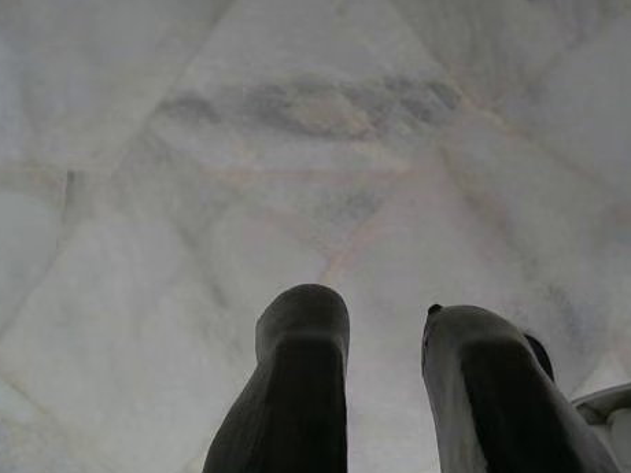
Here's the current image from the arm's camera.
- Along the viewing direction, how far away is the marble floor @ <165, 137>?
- Around 74.0 cm.
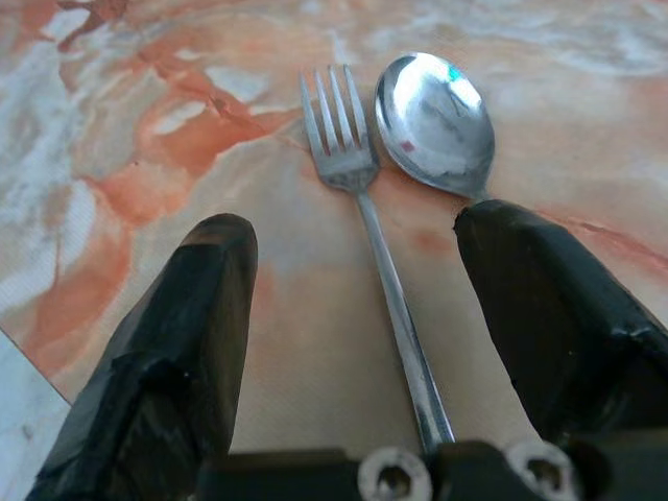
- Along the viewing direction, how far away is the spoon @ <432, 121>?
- Around 13.8 cm.
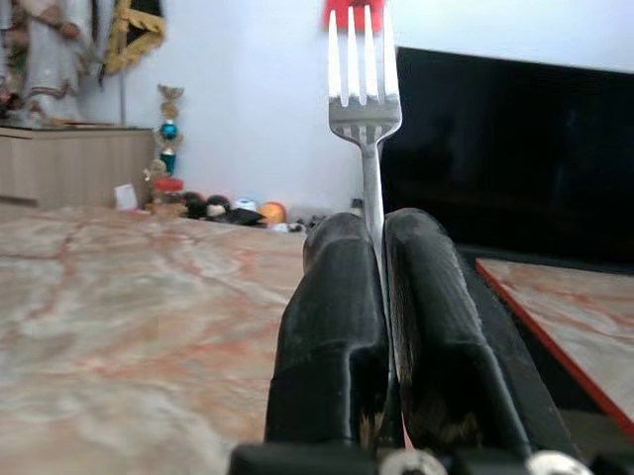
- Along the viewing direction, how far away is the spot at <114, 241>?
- Around 75.0 cm.
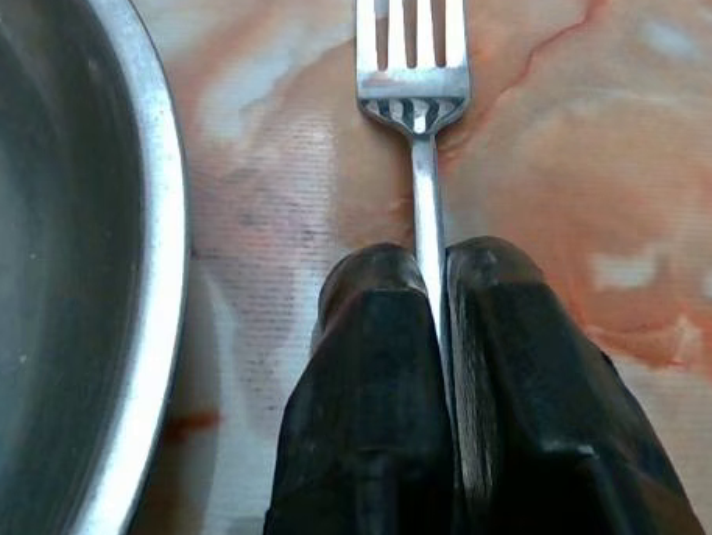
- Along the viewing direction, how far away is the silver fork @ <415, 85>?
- Around 13.0 cm.
